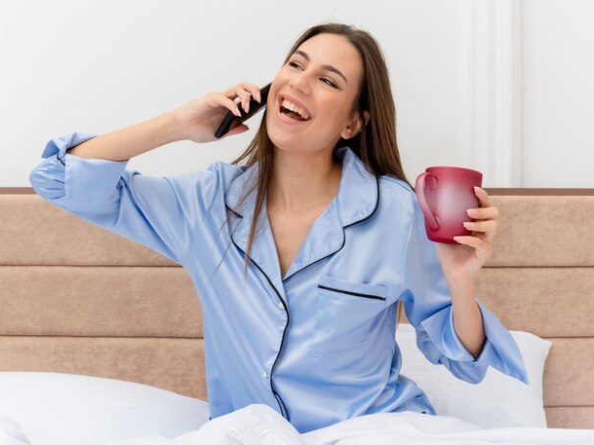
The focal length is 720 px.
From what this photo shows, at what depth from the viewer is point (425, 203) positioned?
1261 mm

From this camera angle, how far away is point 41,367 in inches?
76.9

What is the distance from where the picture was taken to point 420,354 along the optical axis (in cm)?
183

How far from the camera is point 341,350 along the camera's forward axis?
1478 mm

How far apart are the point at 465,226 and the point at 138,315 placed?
1035 millimetres

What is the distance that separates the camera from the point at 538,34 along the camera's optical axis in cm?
206

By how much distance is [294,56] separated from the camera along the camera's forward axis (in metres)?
1.53

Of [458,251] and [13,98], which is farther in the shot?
[13,98]

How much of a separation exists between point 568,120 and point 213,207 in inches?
44.1

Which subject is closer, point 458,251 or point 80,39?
point 458,251

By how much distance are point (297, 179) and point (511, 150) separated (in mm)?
755

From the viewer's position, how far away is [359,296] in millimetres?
1462

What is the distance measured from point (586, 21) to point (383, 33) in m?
0.58

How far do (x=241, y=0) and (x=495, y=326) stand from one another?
1156mm

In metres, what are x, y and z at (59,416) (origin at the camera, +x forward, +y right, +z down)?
(1.44, -0.47, 0.39)

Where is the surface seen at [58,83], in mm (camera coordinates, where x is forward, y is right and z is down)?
(2061, -679, -397)

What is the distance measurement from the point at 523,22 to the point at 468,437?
1293mm

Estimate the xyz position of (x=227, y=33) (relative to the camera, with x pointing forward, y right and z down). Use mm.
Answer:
(2042, -195, -533)

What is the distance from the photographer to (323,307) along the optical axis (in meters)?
1.46

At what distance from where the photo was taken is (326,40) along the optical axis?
1539 mm
